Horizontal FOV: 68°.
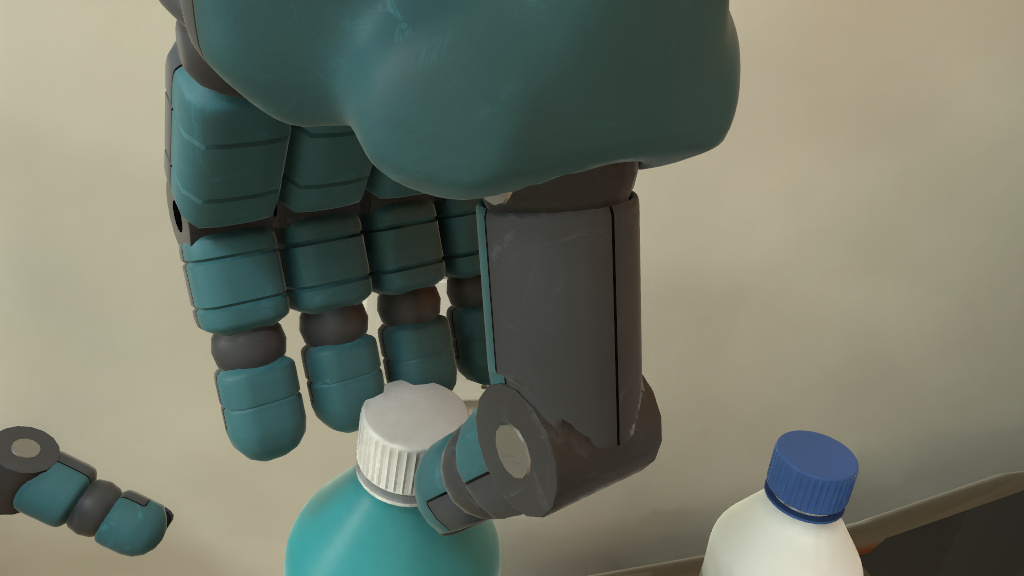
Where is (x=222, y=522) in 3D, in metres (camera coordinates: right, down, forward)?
(-0.198, 0.161, 0.518)

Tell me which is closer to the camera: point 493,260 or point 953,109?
point 493,260

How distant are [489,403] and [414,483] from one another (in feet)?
0.230

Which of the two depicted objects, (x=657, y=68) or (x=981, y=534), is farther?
(x=981, y=534)

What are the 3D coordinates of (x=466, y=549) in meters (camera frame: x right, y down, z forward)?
(-0.016, 0.090, 0.261)

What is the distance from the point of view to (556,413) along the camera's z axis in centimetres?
16.0

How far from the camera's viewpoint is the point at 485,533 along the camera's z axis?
275 millimetres

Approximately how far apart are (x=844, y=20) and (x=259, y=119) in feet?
1.371

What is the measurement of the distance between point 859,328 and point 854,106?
18.7 centimetres

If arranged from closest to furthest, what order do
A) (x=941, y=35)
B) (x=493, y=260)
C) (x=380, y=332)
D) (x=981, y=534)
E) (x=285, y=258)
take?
(x=493, y=260)
(x=285, y=258)
(x=380, y=332)
(x=941, y=35)
(x=981, y=534)

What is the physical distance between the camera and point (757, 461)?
641mm

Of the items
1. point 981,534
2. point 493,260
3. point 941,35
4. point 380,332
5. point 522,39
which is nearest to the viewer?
point 522,39

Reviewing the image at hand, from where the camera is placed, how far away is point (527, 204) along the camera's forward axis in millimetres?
150

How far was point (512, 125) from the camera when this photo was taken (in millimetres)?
124

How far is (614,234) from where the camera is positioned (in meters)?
0.152

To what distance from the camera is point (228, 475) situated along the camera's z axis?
50.3 cm

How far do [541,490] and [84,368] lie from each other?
37.9cm

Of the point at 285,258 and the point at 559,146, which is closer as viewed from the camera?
the point at 559,146

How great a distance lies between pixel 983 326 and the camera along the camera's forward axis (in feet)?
2.111

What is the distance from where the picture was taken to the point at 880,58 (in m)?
0.499

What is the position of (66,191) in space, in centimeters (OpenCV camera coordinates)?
(-23.5, -5.1, 39.8)

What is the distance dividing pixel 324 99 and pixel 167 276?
0.336 m

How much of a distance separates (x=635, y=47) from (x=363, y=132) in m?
0.049
